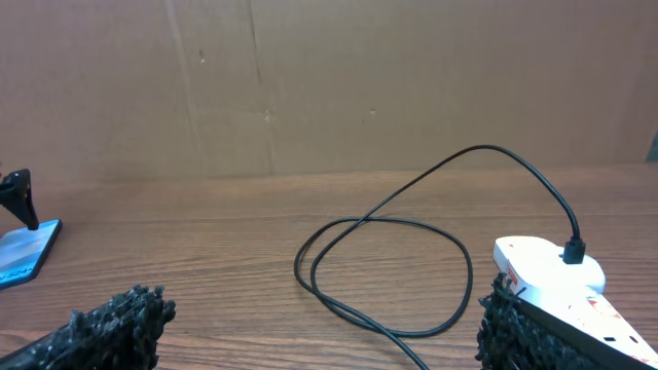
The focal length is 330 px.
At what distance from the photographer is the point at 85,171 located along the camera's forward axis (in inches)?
27.39

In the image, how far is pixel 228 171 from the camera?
665mm

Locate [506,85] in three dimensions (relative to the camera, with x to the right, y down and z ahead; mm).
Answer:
(300, -163, 552)

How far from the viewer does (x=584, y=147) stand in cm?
58.2

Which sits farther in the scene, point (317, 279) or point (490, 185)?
point (490, 185)

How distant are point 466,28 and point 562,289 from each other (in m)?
0.418

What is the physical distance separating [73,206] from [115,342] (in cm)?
66.6

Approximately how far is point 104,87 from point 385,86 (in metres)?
0.518

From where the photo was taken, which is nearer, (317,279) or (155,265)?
(317,279)

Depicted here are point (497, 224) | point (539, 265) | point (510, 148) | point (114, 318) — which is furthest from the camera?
point (510, 148)

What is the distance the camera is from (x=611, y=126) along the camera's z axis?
56.3 centimetres

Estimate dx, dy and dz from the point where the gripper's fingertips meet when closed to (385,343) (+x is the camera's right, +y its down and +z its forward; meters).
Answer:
(0.052, 0.107, 0.199)

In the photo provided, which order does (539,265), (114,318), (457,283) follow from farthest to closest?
(457,283) → (539,265) → (114,318)

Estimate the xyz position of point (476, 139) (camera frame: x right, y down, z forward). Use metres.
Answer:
(0.269, -0.079, 0.594)

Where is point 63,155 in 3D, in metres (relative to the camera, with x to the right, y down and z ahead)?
(-0.546, -0.058, 0.686)

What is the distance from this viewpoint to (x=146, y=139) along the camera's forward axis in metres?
0.653

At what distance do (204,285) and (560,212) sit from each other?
18.79 inches

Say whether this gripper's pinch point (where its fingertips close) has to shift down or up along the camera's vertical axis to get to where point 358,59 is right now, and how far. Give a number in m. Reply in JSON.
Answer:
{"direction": "up", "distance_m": 0.243}

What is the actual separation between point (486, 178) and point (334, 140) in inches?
10.78

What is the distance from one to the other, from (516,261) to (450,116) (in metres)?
0.337

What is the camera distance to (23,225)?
550mm

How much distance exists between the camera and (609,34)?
50.7cm

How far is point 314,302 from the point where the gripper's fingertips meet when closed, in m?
0.265

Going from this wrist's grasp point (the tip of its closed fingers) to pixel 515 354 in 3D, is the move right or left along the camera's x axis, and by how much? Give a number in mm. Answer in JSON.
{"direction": "right", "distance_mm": 47}

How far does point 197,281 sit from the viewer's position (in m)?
0.387

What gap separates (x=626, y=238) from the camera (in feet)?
1.303
